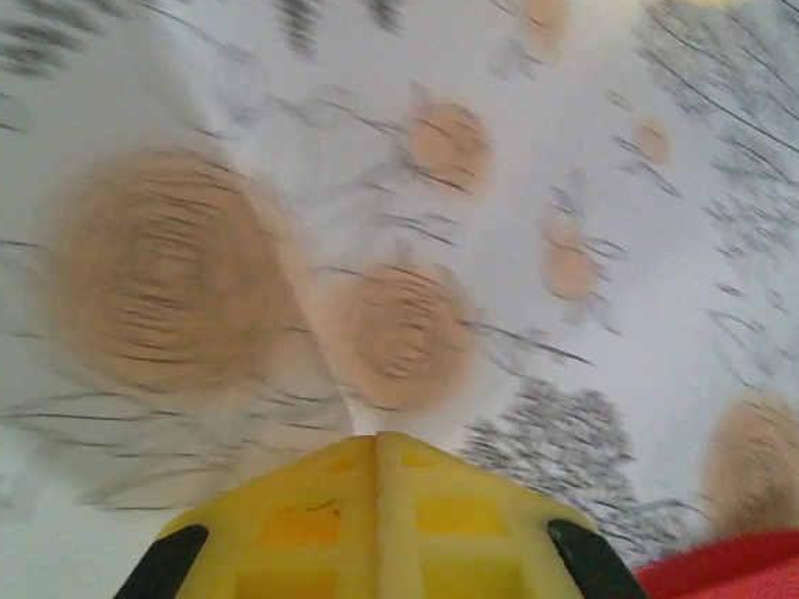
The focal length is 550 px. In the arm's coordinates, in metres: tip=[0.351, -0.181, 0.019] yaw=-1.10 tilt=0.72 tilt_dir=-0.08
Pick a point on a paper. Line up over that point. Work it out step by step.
Paper: at (740, 574)
Where the gripper would land: (367, 458)
Gap right in the picture ≈ 0.088 m
Gap up in the picture ≈ -0.032 m
Picture right, in the arm's axes = (cos(yaw), sin(yaw)) = (cos(-1.10), sin(-1.10)) = (0.454, -0.891)
Picture up, in the arm's axes = (-sin(yaw), cos(yaw)) = (0.891, 0.454)
Move = gap right × picture right + gap up × picture up = 0.088 × (0.454, -0.891) + (-0.032) × (0.891, 0.454) = (0.011, -0.093) m
Target = tip + move = (0.351, -0.181) + (0.011, -0.093) = (0.362, -0.274) m
Length of the move = √(0.011² + (-0.093)²) = 0.094 m
Lined up before moving (within 0.02 m)? 0.094 ≥ 0.02, so no
